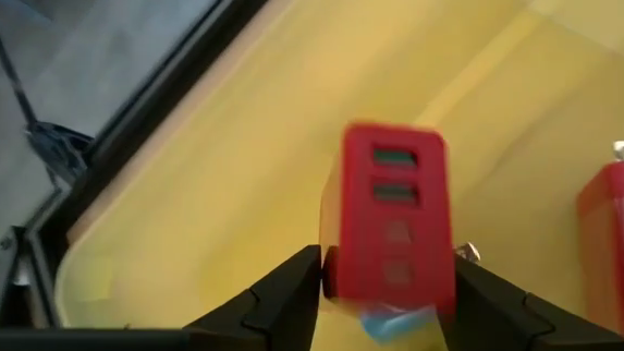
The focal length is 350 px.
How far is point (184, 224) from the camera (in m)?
0.186
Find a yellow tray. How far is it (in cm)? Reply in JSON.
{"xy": [530, 76], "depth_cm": 16.2}
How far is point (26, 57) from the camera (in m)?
2.192
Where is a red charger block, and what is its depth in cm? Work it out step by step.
Position in the image: (386, 241)
Edges: (387, 125), (387, 305)
Size in pixels = 305 - 125 = 180 px
True size ≈ 4.4 cm
Distance from the camera = focal length · true size / size in pixels = 350 · 4.4 / 180 = 8.6 cm
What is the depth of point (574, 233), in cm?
14.1
